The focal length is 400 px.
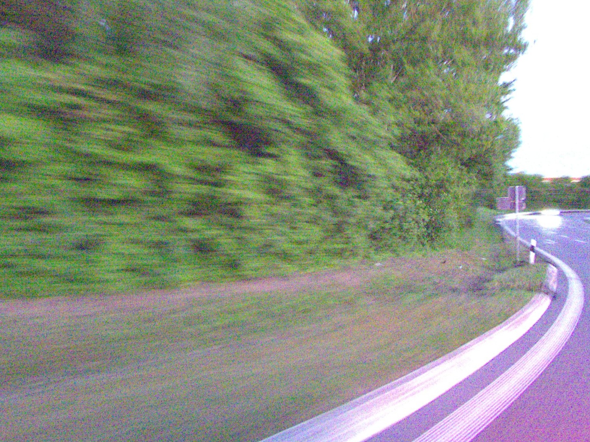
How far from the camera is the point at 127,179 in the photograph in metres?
7.09

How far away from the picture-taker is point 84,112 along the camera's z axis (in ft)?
17.3

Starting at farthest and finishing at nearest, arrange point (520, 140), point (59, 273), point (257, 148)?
point (520, 140), point (257, 148), point (59, 273)

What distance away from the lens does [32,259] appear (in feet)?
18.3

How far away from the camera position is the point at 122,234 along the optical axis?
261 inches

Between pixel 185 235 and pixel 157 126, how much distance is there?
75.5 inches

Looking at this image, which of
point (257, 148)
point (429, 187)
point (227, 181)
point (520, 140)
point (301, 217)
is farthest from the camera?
point (520, 140)

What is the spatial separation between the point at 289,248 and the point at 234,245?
1471 millimetres

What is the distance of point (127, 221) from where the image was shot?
6.18 m

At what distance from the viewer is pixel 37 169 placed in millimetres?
5546

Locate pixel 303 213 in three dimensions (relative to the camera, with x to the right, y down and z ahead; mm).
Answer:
(186, -150, 8617)

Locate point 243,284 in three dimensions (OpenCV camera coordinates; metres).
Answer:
(-0.97, 1.16, 7.56)

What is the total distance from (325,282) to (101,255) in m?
4.50

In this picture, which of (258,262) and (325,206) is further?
(325,206)

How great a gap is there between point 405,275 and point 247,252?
14.9 ft

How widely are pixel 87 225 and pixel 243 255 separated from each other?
110 inches

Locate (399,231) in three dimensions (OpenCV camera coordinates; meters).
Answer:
(3.49, 0.35, 13.25)

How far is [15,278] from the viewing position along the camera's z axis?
5.77 metres

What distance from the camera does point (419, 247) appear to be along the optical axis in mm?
14634

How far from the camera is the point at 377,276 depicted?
31.4 ft

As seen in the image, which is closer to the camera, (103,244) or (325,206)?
(103,244)

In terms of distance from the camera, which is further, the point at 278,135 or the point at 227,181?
the point at 278,135

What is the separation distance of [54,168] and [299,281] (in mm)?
4813
